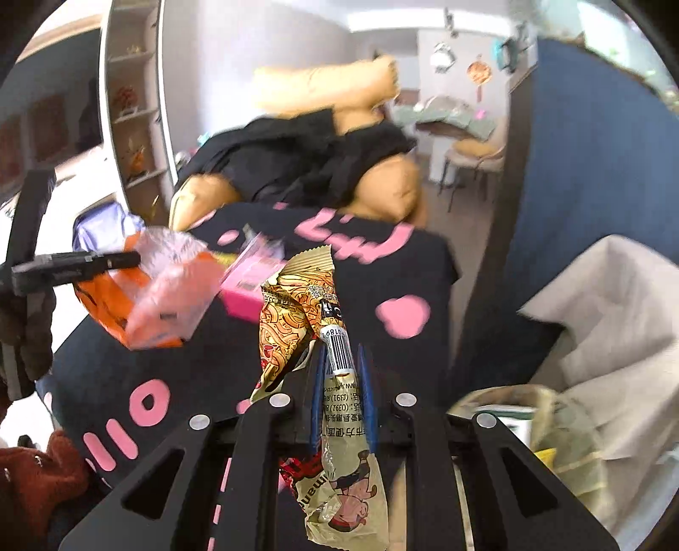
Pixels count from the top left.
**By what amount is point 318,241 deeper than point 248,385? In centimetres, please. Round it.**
23

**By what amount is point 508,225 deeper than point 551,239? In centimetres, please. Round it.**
11

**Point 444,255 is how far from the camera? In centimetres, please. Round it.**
45

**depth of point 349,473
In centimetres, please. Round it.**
9

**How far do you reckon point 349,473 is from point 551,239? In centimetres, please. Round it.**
43

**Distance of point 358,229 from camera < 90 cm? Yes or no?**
yes

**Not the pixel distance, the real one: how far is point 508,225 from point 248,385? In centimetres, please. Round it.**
51

